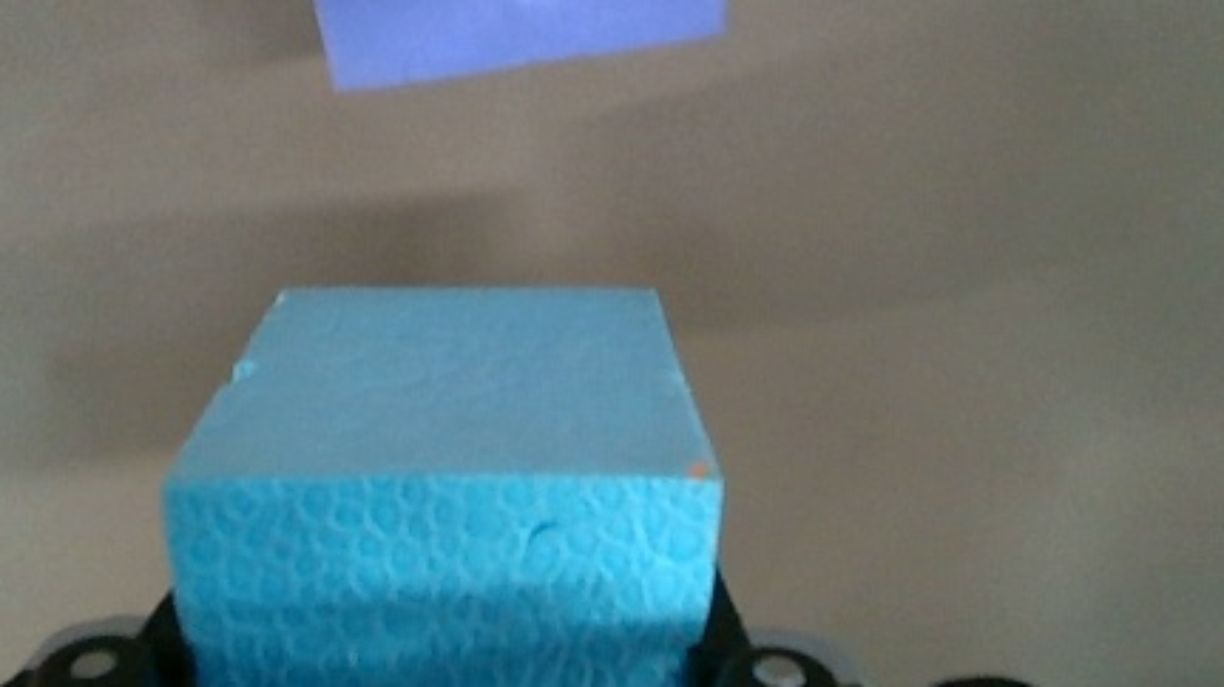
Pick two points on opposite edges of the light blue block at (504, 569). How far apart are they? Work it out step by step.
Real span ~ 5.7 cm
Opposite edges: (174, 569), (714, 569)
Span in the image = 714 - 174 = 540 px
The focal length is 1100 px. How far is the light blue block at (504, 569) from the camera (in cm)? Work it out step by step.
Depth = focal length * real span / span in the image = 1100 * 5.7 / 540 = 11.6 cm
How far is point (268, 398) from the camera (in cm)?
13.2
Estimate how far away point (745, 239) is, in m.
0.265
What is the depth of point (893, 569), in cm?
33.8
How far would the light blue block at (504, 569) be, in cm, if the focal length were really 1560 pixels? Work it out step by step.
Depth = focal length * real span / span in the image = 1560 * 5.7 / 540 = 16.5 cm
